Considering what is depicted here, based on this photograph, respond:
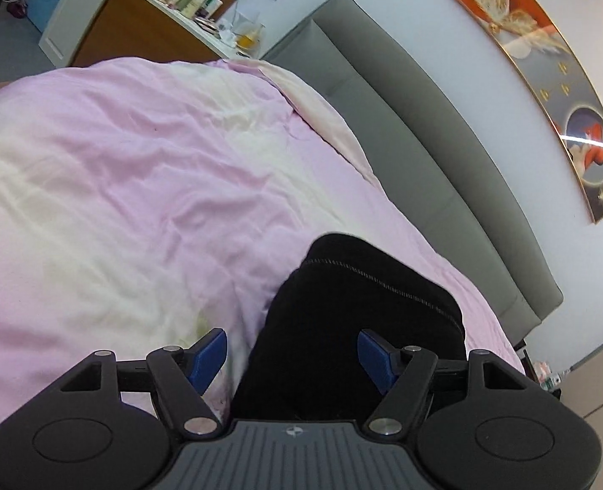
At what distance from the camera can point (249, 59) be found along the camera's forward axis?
0.794m

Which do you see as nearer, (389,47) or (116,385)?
(116,385)

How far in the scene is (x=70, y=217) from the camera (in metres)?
0.196

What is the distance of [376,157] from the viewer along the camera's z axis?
1198mm

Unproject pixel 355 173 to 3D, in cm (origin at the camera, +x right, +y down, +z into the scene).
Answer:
(15.8, -21.1, 90.7)

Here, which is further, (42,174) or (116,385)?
(42,174)

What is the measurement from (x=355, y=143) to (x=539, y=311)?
1.368 metres

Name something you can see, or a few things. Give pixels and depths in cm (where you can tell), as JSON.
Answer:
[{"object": "pink bedspread", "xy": [123, 181], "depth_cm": 26.2}, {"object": "black pants", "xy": [359, 315]}, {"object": "grey padded headboard", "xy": [440, 146], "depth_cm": 119.8}]

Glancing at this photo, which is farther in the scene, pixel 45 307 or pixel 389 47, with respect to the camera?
pixel 389 47

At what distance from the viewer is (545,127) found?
1.126m

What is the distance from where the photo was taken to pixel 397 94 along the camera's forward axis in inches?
45.69

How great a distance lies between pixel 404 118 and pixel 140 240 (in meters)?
1.209

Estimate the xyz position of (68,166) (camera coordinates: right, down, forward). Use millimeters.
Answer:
(-197, -70, 209)

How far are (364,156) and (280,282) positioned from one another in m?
0.718

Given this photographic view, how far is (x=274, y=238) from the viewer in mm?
420

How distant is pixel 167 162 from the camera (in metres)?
0.317

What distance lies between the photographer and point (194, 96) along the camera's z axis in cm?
41.7

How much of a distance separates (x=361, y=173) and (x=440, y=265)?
40.6 centimetres
